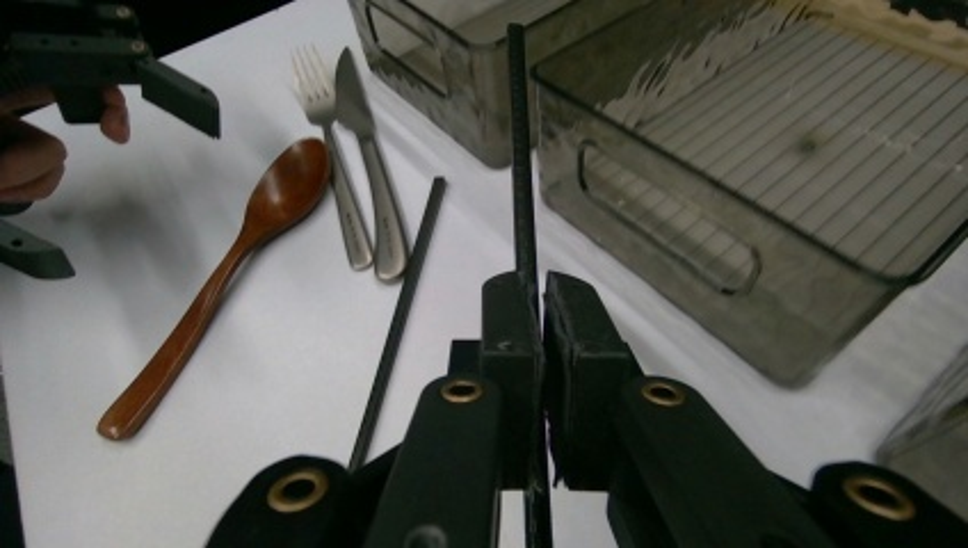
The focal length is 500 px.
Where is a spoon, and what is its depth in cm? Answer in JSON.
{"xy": [291, 188], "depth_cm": 27.7}
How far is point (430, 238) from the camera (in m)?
0.259
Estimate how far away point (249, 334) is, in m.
0.241
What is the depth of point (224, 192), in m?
0.304
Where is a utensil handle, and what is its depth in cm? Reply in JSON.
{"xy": [391, 243], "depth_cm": 25.3}
